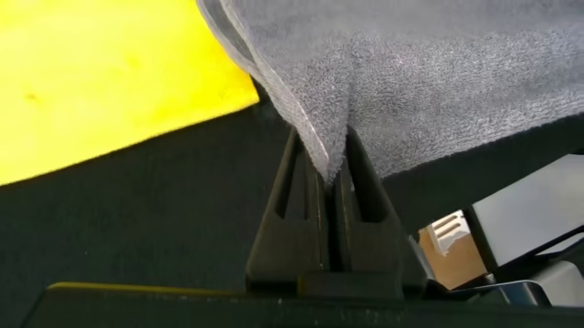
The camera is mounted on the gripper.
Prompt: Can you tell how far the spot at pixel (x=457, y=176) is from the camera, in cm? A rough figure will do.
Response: From the viewpoint of this photo, the spot at pixel (x=457, y=176) is 31 centimeters away.

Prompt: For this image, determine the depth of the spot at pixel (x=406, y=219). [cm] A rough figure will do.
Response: The camera is separated from the spot at pixel (x=406, y=219) by 29 centimeters.

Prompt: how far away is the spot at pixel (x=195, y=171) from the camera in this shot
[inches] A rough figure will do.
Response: Looking through the camera, the spot at pixel (x=195, y=171) is about 11 inches away.

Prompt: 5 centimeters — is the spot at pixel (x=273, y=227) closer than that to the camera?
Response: No.

